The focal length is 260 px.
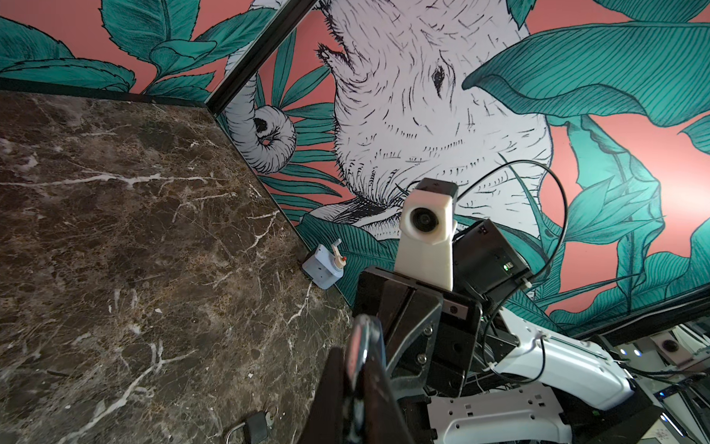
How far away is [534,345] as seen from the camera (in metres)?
0.32

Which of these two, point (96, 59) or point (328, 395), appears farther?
point (96, 59)

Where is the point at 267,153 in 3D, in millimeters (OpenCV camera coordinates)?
(-245, -180, 712)

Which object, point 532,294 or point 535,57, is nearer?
point 535,57

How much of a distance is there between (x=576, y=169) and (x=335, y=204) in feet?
1.82

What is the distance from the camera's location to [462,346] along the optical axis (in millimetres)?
205

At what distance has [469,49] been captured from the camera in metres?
0.54

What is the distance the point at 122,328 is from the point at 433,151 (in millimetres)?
618

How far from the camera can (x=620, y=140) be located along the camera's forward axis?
0.53 metres

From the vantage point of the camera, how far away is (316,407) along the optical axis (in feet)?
0.22

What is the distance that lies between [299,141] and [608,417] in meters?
0.72

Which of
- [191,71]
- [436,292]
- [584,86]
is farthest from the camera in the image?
[191,71]

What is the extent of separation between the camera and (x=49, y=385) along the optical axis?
9.44 inches

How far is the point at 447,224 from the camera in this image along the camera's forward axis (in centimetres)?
18.7

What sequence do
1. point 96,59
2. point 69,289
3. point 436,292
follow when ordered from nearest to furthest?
point 436,292
point 69,289
point 96,59

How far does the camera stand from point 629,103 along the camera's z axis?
503 millimetres

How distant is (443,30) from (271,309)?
0.64 metres

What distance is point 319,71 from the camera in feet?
2.03

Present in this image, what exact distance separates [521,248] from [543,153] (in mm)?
212

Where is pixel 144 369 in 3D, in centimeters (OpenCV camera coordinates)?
(-24.2, 15.8, 30.0)

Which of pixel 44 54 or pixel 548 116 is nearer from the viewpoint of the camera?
pixel 44 54

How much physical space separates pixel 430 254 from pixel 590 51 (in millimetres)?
582

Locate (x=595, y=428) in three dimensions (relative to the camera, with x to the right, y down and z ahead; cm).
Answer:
(30.6, 24.5, 34.6)
